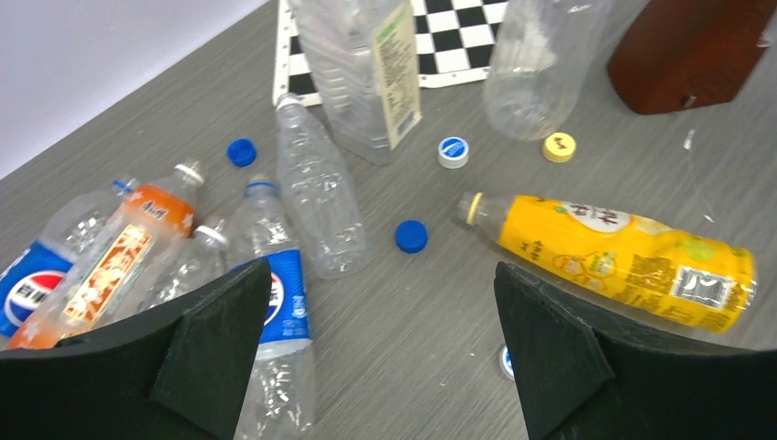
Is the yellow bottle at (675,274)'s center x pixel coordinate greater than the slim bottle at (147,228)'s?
Yes
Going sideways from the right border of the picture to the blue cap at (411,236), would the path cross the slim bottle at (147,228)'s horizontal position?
No
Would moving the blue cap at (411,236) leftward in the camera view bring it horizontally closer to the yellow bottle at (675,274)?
No
